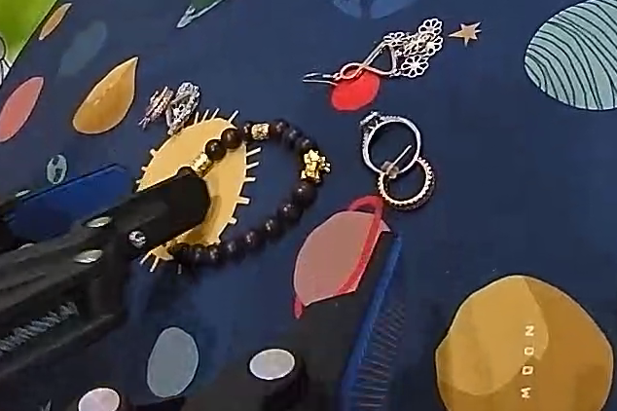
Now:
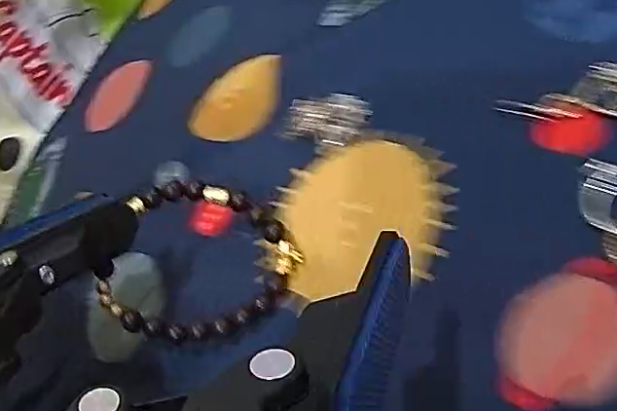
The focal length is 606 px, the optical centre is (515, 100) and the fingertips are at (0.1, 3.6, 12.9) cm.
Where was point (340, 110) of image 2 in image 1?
[181, 96]
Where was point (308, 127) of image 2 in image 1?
[157, 113]
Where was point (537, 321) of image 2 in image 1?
[309, 261]
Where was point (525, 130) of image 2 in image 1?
[327, 96]
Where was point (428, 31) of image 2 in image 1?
[255, 22]
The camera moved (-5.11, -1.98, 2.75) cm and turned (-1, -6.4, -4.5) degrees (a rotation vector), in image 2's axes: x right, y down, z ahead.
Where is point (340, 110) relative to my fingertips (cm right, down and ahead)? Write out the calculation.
Match in image 1: (181, 96)
Lens distortion: too large to triangulate
Depth ≈ 22.1 cm
Right of the camera ≈ -6.6 cm
Down from the camera ≈ 0.4 cm
From the fingertips = (right, down, depth) - fingertips = (-6.6, 0.4, 22.1) - (0.1, 3.6, 12.9) = (-6.7, -3.2, 9.2) cm
Between the fingers? no
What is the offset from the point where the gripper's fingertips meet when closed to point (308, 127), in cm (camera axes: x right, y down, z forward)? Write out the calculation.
Match in image 1: (157, 113)
Lens distortion: too large to triangulate
Depth ≈ 22.0 cm
Right of the camera ≈ -7.9 cm
Down from the camera ≈ 1.0 cm
From the fingertips = (right, down, depth) - fingertips = (-7.9, 1.0, 22.0) - (0.1, 3.6, 12.9) = (-8.0, -2.6, 9.1) cm
Between the fingers? no
